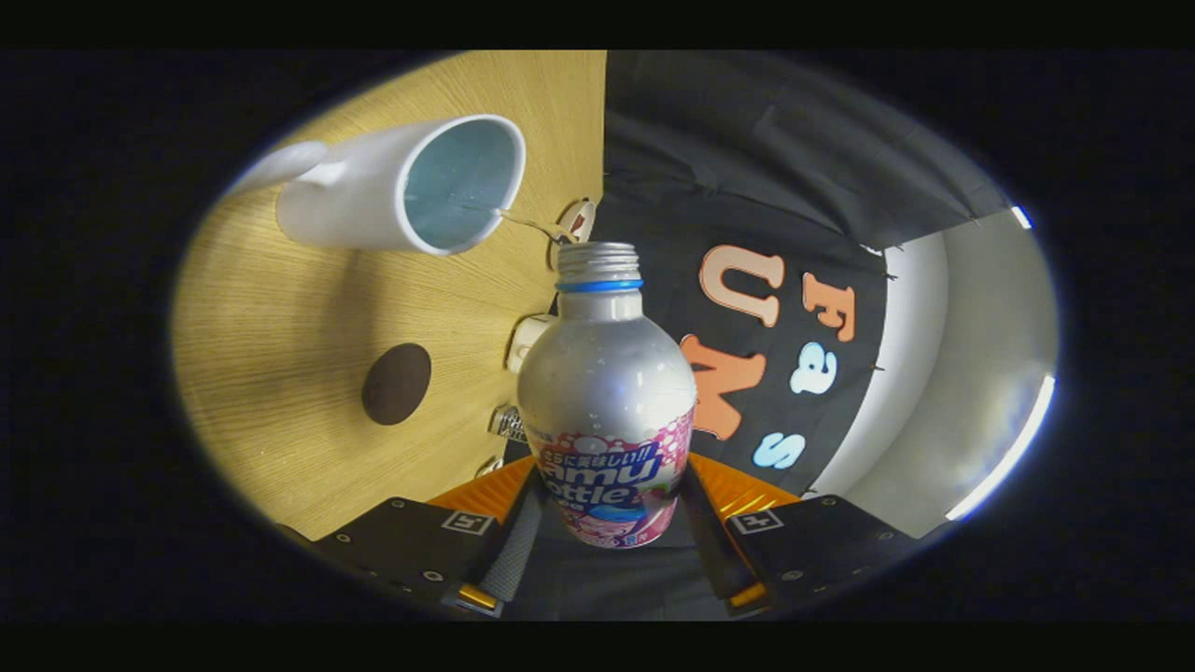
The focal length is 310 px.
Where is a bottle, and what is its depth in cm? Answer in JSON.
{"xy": [608, 388], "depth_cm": 8.5}
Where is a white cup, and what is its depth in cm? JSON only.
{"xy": [387, 180], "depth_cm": 6.3}
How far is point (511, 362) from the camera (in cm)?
57.6
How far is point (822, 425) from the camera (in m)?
0.835
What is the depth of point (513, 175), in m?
0.135
